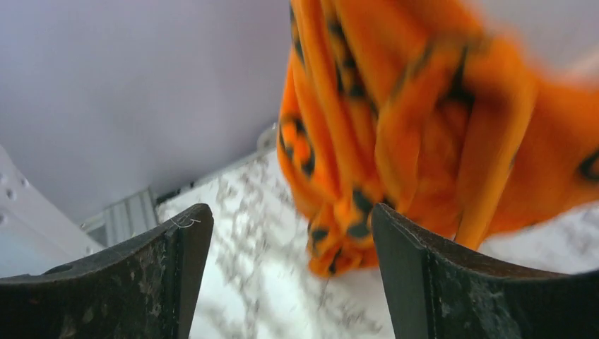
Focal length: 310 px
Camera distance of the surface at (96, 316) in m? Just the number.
0.066
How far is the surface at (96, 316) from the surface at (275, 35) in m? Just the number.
0.568
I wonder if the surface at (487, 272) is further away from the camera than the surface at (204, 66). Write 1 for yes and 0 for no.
0
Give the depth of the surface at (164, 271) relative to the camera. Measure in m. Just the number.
0.098
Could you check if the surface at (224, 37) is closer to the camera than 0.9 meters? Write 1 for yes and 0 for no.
1
